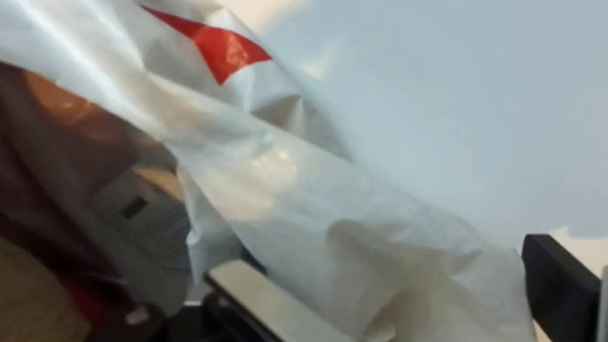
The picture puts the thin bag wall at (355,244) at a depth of 14.2 centimetres.
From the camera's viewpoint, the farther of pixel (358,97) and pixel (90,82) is pixel (358,97).
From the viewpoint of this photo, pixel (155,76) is 13.3 centimetres away.
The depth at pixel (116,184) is 17.3 centimetres.
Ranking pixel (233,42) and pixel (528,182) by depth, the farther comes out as pixel (528,182).
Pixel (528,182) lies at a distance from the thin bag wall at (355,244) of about 7.8 centimetres.
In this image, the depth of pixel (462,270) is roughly 15.2 centimetres.
